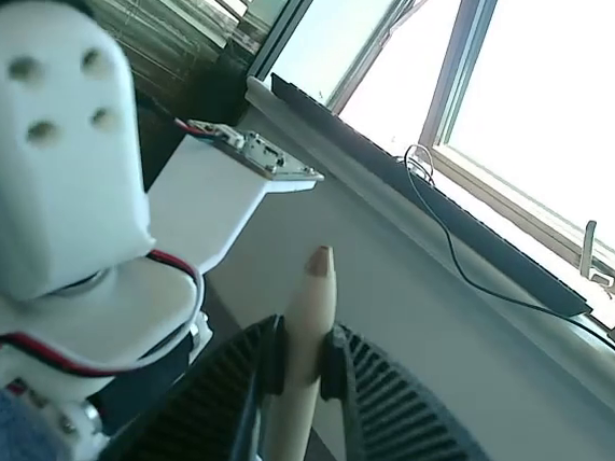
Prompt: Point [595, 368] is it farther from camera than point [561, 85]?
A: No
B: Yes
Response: A: No

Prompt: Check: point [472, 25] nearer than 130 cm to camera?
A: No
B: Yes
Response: B: Yes

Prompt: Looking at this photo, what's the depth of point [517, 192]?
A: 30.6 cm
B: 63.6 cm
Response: B: 63.6 cm

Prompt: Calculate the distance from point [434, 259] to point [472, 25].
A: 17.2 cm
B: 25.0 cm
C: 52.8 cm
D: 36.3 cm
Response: D: 36.3 cm

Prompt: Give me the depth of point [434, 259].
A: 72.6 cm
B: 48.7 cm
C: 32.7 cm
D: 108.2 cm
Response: B: 48.7 cm

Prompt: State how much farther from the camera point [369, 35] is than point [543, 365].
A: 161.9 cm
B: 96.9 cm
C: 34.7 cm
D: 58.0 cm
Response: C: 34.7 cm

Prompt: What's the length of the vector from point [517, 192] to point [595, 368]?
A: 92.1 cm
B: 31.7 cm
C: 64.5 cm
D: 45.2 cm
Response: B: 31.7 cm

